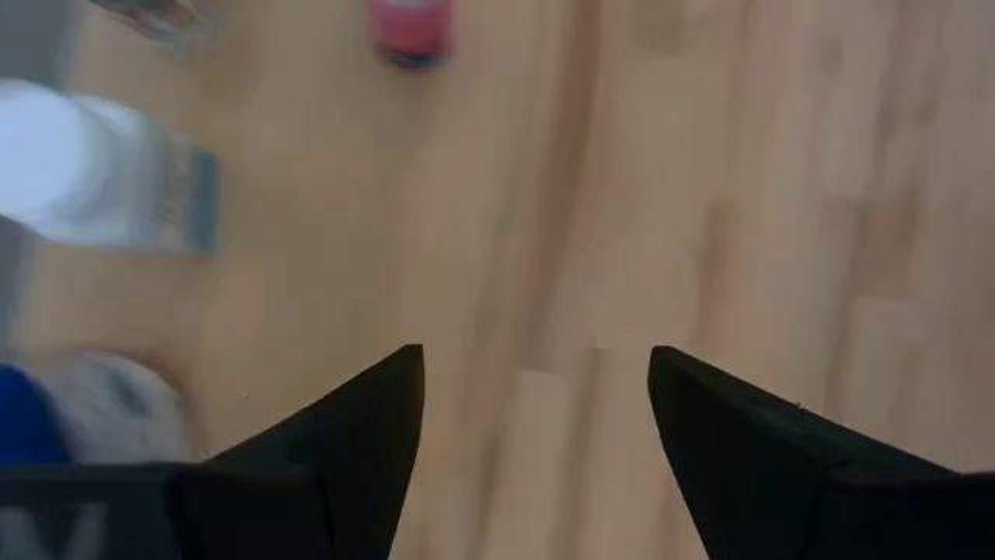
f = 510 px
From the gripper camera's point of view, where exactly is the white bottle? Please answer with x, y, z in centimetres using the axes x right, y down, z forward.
(-12.1, -3.0, 15.3)
